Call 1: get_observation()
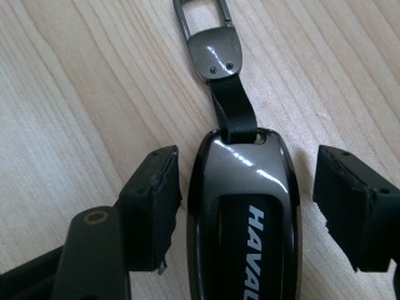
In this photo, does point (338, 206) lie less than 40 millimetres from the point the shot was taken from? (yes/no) no
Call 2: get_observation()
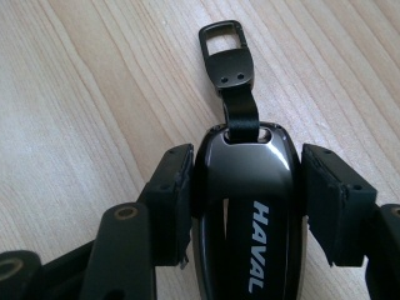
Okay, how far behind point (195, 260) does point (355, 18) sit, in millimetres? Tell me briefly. Just about 36 millimetres.
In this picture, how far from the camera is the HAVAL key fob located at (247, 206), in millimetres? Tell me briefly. Roughly 88 millimetres.
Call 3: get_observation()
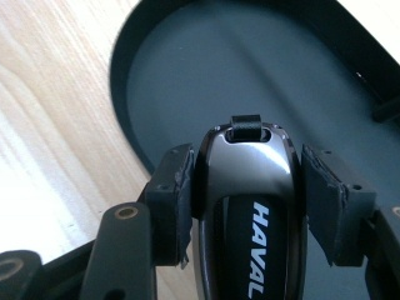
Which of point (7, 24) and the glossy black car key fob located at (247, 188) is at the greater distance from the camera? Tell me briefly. Probably point (7, 24).
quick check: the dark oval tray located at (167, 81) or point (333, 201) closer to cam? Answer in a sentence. I'd say point (333, 201).
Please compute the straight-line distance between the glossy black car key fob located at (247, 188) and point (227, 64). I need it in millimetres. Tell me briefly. Somewhere around 126 millimetres.
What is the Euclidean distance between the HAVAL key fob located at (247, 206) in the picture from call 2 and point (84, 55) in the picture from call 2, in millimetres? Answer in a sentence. The distance is about 113 millimetres.
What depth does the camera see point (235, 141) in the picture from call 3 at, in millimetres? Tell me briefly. 89 millimetres or so.
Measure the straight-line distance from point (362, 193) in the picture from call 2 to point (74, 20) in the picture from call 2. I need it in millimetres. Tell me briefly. Approximately 154 millimetres.
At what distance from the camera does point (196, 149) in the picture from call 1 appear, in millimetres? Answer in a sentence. It's 113 millimetres away.
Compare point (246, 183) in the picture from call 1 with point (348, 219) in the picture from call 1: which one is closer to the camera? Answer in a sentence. Point (348, 219) in the picture from call 1 is closer to the camera.
